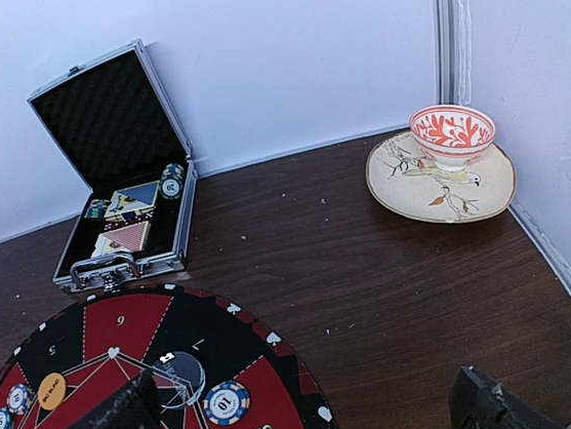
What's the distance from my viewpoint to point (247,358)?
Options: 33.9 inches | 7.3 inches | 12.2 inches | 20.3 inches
12.2 inches

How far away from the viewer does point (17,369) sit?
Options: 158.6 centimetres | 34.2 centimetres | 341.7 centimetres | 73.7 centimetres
34.2 centimetres

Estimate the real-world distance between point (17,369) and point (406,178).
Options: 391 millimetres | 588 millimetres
588 millimetres

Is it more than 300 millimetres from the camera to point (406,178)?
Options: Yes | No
Yes

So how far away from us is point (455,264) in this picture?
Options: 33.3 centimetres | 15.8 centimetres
33.3 centimetres

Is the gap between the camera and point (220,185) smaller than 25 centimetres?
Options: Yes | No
No

